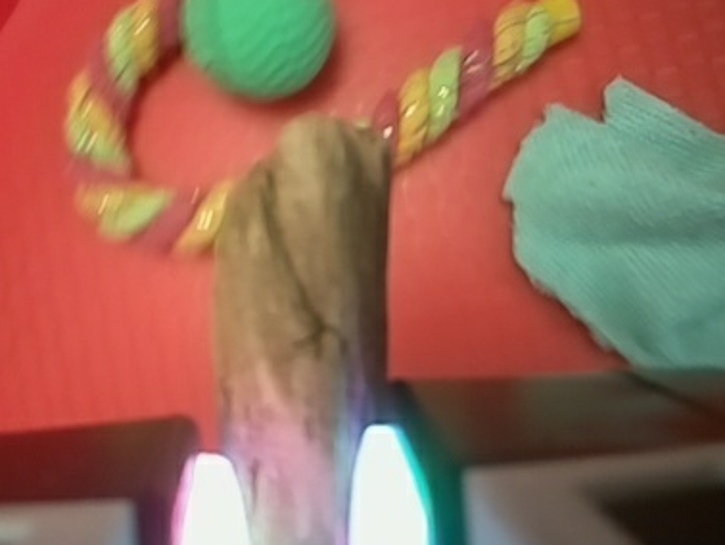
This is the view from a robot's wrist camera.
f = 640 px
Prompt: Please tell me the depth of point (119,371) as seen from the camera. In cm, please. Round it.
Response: I'd say 20 cm.

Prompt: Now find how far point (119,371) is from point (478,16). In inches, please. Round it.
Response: Around 6 in.

